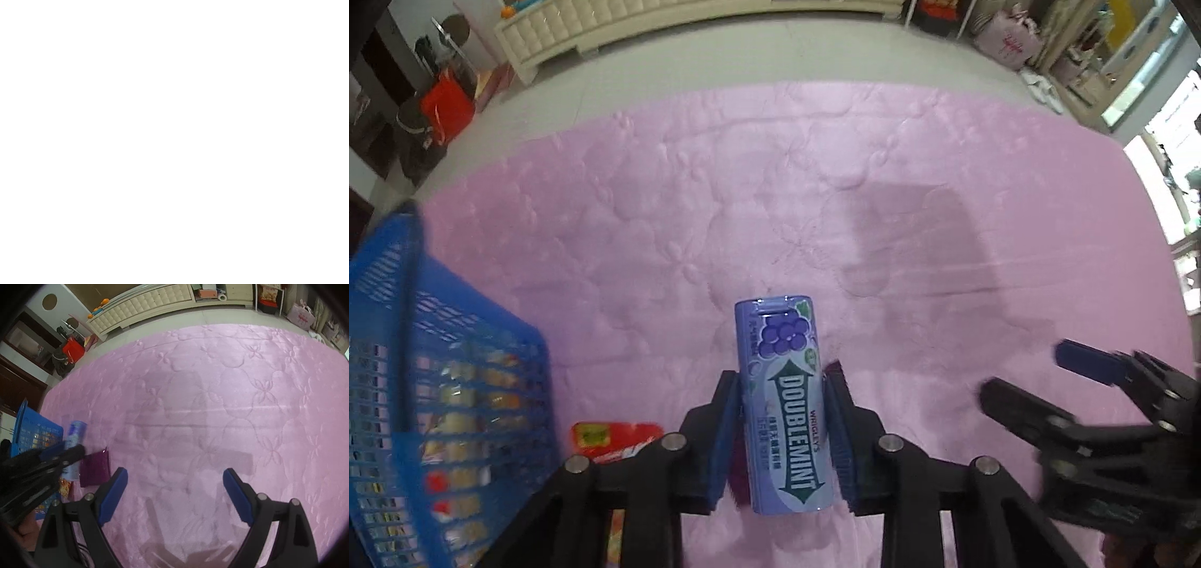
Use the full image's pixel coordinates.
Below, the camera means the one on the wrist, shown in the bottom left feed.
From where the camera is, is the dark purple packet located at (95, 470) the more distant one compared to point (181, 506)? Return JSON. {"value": true}
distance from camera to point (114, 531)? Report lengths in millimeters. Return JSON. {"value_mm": 145}
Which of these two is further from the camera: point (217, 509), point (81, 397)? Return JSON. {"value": "point (81, 397)"}
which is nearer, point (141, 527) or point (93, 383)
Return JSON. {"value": "point (141, 527)"}
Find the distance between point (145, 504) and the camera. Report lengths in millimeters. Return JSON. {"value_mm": 145}
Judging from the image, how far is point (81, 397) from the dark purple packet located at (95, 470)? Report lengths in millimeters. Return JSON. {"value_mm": 182}
